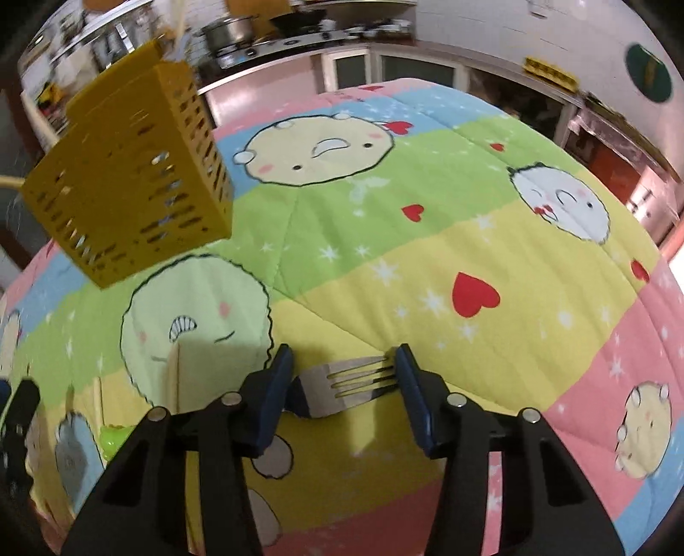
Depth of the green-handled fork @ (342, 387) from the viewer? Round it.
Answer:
approximately 11 centimetres
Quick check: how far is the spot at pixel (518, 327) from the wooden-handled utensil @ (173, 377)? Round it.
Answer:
approximately 19 centimetres
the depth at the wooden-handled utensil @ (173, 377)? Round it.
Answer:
approximately 12 centimetres
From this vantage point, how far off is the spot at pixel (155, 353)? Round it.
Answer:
approximately 13 centimetres
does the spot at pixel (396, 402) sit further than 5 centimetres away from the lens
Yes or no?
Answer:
yes
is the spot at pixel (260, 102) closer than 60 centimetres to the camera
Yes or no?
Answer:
no
